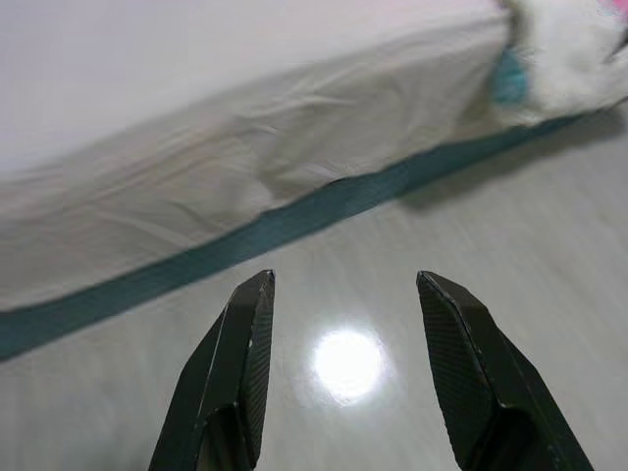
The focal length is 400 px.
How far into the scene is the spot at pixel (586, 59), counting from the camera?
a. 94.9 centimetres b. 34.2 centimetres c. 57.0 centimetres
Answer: c. 57.0 centimetres
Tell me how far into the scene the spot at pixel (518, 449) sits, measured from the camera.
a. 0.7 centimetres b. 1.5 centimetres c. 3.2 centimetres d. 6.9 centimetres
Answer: d. 6.9 centimetres
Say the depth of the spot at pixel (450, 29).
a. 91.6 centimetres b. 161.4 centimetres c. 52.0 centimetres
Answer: c. 52.0 centimetres
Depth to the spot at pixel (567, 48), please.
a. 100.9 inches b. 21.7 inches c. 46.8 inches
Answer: b. 21.7 inches
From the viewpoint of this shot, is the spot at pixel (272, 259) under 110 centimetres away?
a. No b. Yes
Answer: b. Yes
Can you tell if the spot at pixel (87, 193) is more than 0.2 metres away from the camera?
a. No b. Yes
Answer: b. Yes
